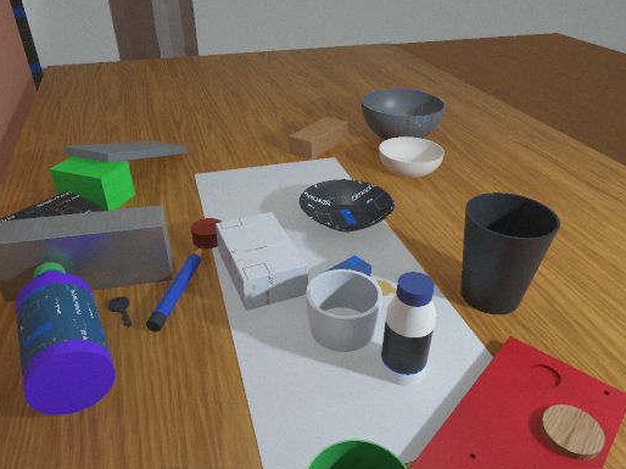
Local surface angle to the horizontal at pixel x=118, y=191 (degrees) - 90°
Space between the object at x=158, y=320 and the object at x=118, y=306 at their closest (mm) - 20 millimeters
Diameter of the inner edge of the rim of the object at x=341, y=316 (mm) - 66 millimeters
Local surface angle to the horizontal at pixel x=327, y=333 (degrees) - 85°
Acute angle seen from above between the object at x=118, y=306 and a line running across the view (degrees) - 49°
